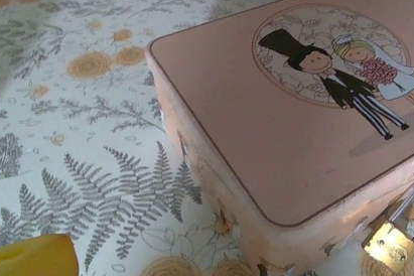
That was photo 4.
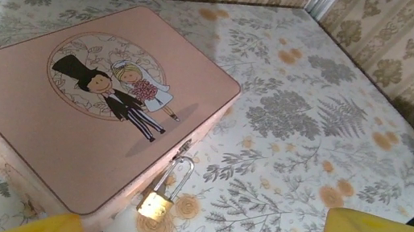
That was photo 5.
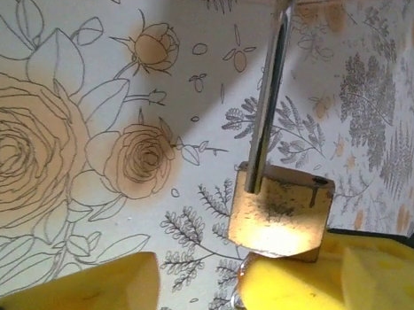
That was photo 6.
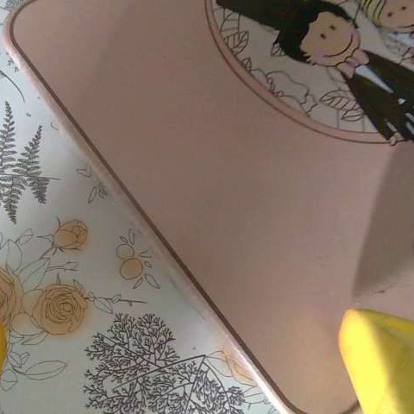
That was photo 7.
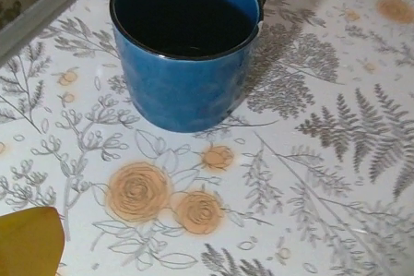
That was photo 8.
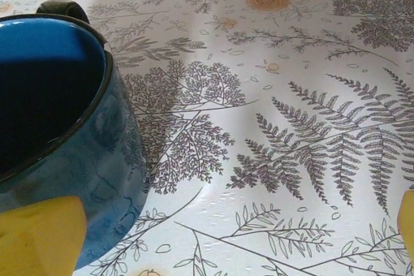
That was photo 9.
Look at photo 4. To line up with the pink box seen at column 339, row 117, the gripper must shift right.
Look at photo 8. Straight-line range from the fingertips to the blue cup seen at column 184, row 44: 8 in.
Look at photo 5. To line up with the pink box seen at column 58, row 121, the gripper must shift left.
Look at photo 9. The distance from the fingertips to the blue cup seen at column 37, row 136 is 5 in.
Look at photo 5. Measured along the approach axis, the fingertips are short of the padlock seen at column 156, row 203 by 7 in.
